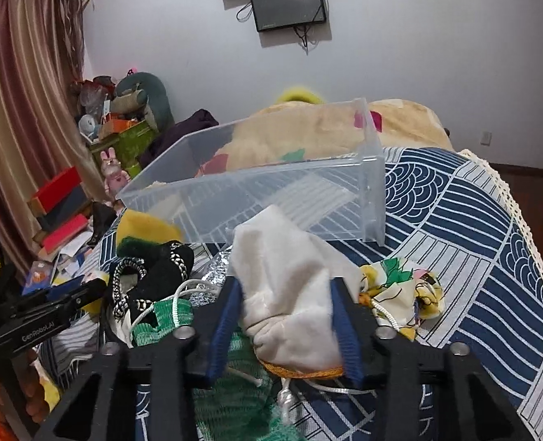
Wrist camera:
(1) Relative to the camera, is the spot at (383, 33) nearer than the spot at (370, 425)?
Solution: nope
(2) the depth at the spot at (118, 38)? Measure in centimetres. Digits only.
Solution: 132
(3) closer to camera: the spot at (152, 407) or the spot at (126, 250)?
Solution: spot at (152, 407)
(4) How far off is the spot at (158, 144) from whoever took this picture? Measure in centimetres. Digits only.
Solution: 91
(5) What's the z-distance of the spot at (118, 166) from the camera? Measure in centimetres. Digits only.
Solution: 98
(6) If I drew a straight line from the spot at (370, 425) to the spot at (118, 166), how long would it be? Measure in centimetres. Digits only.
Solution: 121
